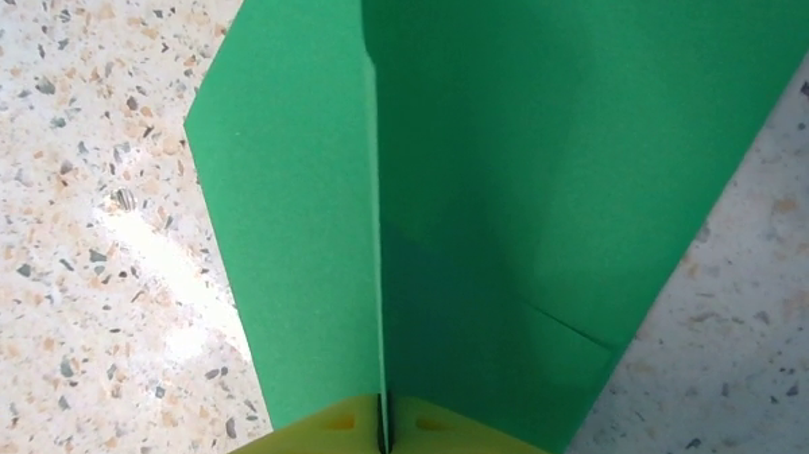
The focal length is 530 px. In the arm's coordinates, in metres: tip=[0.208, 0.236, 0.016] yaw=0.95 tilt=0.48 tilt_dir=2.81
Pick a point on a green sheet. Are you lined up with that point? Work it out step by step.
Green sheet: at (583, 61)
Spot straight below the gripper: (393, 408)
Error right in the image ~ 0.034 m
Error up in the image ~ 0.064 m
Image right, in the arm's axes = (cos(yaw), sin(yaw)) = (cos(0.95), sin(0.95)) = (0.582, 0.813)
Image up, in the arm's axes = (-sin(yaw), cos(yaw)) = (-0.813, 0.582)
Move = error right * image right + error up * image up = 0.034 * (0.582, 0.813) + 0.064 * (-0.813, 0.582) = (-0.032, 0.065) m
Target = tip + move = (0.208, 0.236) + (-0.032, 0.065) = (0.176, 0.301) m
Distance to move = sqrt((-0.032)**2 + 0.065**2) = 0.072 m
Lined up (within 0.02 m)? 0.072 >= 0.02, so no
